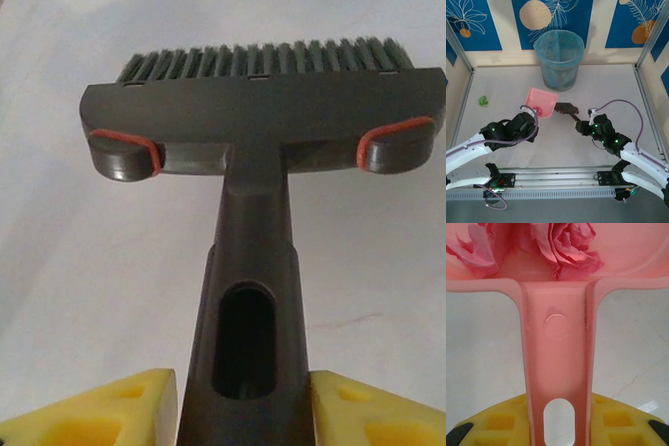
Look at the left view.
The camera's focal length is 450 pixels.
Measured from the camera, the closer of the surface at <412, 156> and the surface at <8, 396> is the surface at <412, 156>.
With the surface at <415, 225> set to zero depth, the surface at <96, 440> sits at -142 mm.
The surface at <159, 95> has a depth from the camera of 183 mm.
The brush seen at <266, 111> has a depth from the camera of 168 mm.
